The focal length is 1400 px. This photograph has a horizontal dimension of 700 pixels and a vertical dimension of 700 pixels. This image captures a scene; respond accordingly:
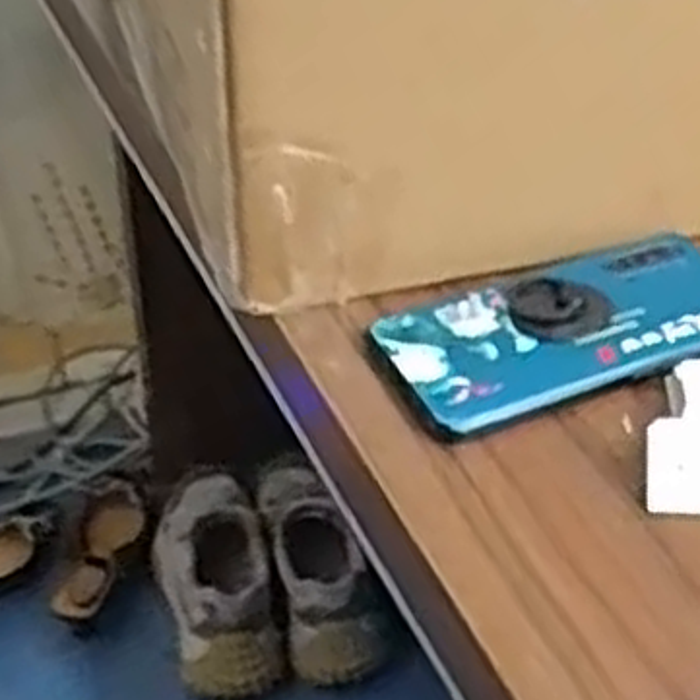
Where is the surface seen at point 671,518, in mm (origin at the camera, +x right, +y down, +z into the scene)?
(117, 61, 504)

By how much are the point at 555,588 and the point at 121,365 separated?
3.734 ft

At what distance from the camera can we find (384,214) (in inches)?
22.80

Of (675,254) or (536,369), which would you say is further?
(675,254)

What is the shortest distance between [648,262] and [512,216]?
64mm

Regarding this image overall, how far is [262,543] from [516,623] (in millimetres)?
903

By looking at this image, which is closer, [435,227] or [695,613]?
[695,613]

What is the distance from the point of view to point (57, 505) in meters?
1.495

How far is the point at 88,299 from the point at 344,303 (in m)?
0.957

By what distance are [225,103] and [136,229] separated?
94.4cm

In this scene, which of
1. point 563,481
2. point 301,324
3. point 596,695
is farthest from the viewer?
point 301,324

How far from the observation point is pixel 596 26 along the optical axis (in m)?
0.542

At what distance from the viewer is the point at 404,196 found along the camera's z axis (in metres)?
0.577

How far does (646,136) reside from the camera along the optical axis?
587 mm

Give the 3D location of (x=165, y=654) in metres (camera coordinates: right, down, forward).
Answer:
(-0.178, 0.296, 1.358)

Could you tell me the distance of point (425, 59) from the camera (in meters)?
0.532

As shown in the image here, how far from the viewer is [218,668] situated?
1317 millimetres

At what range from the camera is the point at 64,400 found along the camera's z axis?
158.8 centimetres

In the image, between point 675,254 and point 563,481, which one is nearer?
point 563,481

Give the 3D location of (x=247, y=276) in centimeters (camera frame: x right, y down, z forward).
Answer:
(-4.2, -3.0, 57.7)

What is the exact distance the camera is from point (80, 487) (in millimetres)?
1523

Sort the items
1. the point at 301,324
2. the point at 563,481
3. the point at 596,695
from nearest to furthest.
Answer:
the point at 596,695
the point at 563,481
the point at 301,324

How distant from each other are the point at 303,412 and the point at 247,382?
3.123 ft
